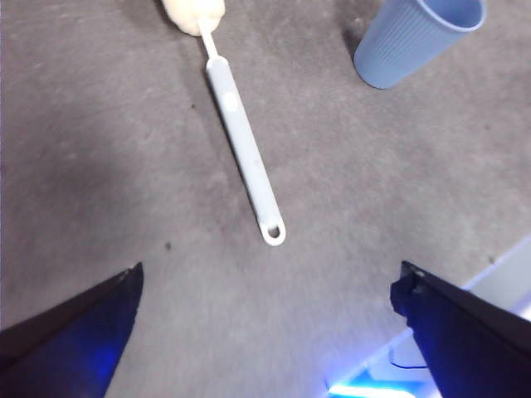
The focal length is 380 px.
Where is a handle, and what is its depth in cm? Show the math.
Location: (218, 70)
Edges: (214, 57), (278, 244)
Span in pixels = √((278 - 214)² + (244 - 57)²) = 198 px
Actual span ≈ 16.6 cm
Distance from the camera = focal length × actual span / span in pixels = 380 × 16.6 / 198 = 31.9 cm
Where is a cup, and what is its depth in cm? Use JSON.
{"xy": [410, 31], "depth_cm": 31.2}
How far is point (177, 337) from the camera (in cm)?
10.8
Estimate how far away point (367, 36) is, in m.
0.37
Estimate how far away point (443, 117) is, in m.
0.43
